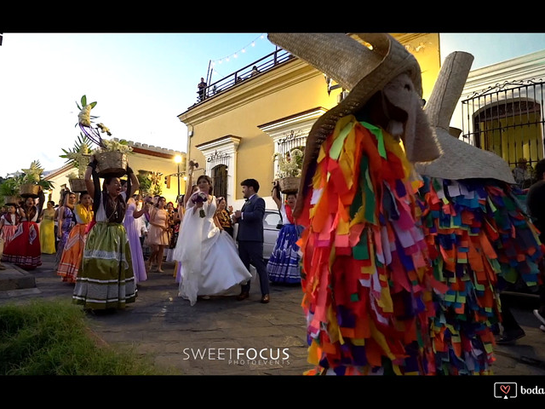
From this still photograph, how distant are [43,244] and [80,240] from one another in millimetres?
7109

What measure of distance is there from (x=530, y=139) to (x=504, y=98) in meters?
1.27

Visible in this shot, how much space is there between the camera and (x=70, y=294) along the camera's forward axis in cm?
554

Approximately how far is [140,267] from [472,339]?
18.5 feet

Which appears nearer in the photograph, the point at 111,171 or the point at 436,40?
the point at 111,171

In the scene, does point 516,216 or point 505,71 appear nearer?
point 516,216

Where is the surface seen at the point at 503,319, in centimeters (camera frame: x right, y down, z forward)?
(230, 116, 380)

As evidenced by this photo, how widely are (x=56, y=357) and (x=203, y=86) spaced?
16.5 m

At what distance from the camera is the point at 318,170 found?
5.79 feet

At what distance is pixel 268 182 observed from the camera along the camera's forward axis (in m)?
13.1

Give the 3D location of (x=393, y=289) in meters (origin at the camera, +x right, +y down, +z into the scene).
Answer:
(0.52, 0.37, 1.59)

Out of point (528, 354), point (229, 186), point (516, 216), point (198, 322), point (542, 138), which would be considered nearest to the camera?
point (516, 216)

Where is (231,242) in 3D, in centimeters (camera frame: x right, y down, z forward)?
(-72, 65, 596)

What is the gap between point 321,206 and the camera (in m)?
1.63

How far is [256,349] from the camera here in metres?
3.21

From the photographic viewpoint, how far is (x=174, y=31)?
1842mm

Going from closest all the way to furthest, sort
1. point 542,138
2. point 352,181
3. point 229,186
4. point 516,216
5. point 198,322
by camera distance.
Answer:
point 352,181 → point 516,216 → point 198,322 → point 542,138 → point 229,186

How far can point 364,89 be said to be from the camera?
5.40ft

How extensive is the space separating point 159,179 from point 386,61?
25.1 metres

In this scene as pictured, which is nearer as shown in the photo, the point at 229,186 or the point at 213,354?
the point at 213,354

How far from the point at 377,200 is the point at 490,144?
28.7ft

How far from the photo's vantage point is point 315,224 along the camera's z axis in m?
1.63

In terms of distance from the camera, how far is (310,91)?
40.0ft
